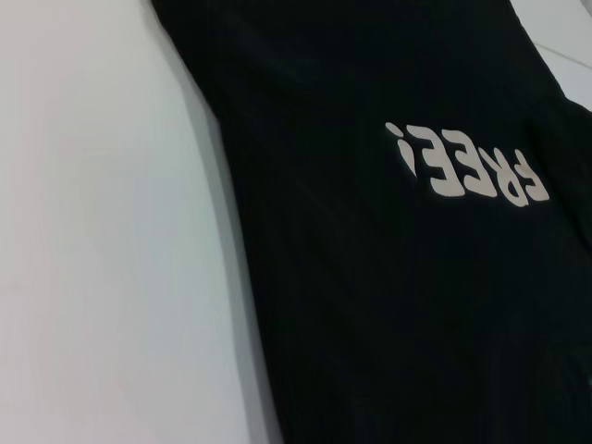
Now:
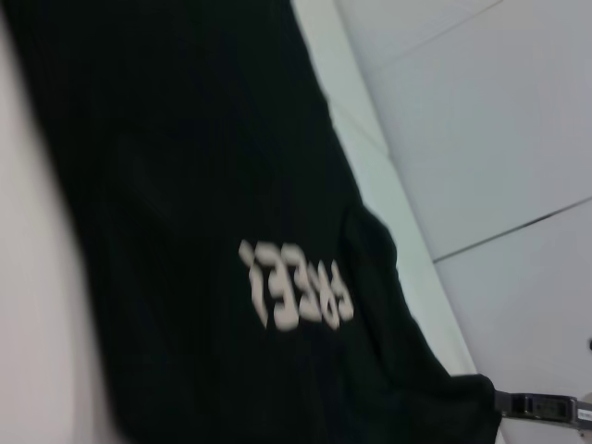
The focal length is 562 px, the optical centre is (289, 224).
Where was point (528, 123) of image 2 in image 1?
out of view
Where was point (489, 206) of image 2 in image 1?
out of view
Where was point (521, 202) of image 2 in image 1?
out of view
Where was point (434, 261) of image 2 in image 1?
out of view
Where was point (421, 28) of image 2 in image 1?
out of view
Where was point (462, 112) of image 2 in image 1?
out of view
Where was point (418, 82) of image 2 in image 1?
out of view
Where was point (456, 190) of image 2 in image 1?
out of view
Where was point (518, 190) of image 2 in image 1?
out of view
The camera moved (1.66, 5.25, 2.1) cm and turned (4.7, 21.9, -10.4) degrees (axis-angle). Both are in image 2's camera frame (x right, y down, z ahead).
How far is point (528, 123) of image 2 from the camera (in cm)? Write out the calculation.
Same point in image 1: out of view, so can't triangulate
Depth ~ 91.8 cm
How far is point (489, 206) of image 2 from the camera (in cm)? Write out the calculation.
Same point in image 1: out of view, so can't triangulate
Depth ~ 92.7 cm
